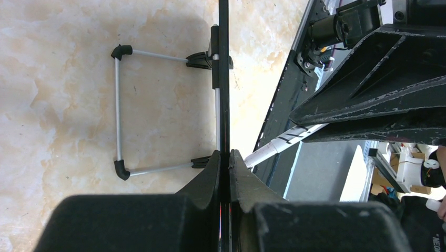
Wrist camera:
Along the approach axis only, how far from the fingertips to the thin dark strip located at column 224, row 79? About 2 centimetres.
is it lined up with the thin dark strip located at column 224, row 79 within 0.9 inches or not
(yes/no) No.
